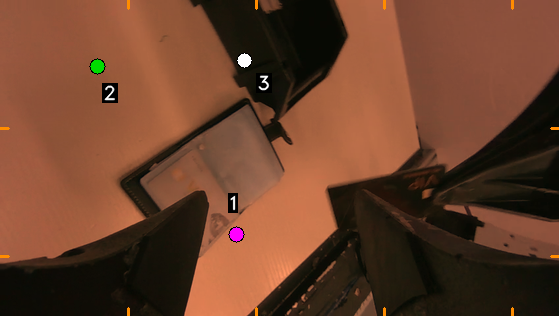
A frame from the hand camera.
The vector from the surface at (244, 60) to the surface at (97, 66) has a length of 0.126 m.
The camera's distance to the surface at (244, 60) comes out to 0.284 m.
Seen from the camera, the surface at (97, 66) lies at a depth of 0.224 m.
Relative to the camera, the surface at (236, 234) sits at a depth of 0.315 m.
